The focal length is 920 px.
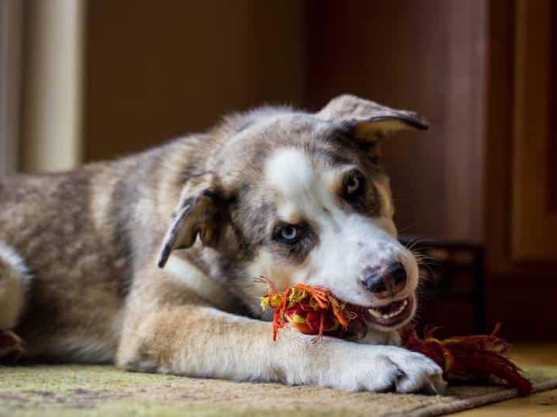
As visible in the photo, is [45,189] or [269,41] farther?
[269,41]

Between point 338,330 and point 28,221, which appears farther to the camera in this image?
point 28,221

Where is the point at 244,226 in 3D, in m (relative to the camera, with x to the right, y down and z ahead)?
(-0.09, 0.05, 2.34)

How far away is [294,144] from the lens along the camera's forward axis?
7.71 ft

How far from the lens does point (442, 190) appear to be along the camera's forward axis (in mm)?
3965

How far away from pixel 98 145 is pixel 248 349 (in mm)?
1706

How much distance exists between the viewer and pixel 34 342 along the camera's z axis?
8.95 feet

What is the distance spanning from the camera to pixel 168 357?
92.6 inches

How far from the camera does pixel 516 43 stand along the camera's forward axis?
3783mm

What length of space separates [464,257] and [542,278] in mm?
385

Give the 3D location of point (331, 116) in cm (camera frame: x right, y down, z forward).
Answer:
(15, -25, 254)

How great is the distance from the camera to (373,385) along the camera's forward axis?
6.40 ft

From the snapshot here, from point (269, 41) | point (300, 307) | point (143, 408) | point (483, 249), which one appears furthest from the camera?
point (269, 41)

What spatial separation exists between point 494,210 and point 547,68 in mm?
622

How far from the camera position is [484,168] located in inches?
149

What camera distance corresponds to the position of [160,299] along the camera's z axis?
2.47 meters

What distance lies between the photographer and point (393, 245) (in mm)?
2084

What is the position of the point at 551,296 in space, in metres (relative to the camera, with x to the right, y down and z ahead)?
(1.20, 0.39, 4.02)

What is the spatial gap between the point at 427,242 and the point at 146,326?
1433mm

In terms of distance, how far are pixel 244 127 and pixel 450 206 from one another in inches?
60.8

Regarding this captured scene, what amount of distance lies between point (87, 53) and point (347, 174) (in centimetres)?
170

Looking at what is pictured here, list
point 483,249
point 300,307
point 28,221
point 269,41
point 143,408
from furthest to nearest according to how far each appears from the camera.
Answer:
point 269,41, point 483,249, point 28,221, point 300,307, point 143,408

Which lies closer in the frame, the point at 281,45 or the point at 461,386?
the point at 461,386
